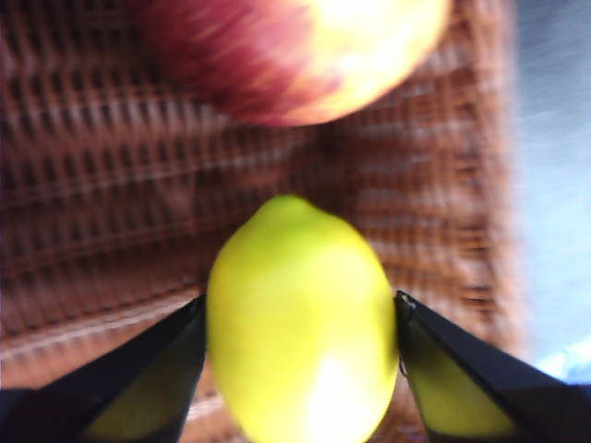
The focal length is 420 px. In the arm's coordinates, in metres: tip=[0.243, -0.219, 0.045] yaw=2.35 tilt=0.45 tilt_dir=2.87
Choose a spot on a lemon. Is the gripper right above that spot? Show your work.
Lemon: at (300, 323)
Where the gripper would land: (302, 306)
Gap right in the image: about -0.012 m
Gap up in the image: about 0.006 m (as if seen from straight overhead; perspective puts the point's pixel below the landing spot)
Image right, in the arm's axes = (cos(yaw), sin(yaw)) = (cos(2.35), sin(2.35)) = (-0.703, 0.711)
Image up, in the arm's axes = (-sin(yaw), cos(yaw)) = (-0.711, -0.703)
Move = gap right * image right + gap up * image up = -0.012 * (-0.703, 0.711) + 0.006 * (-0.711, -0.703) = (0.004, -0.013) m
Goal = tip + move = (0.243, -0.219) + (0.004, -0.013) = (0.247, -0.232) m
Distance to move = sqrt(0.004^2 + (-0.013)^2) = 0.014 m
Lined up (within 0.02 m)? 0.014 < 0.02, so yes
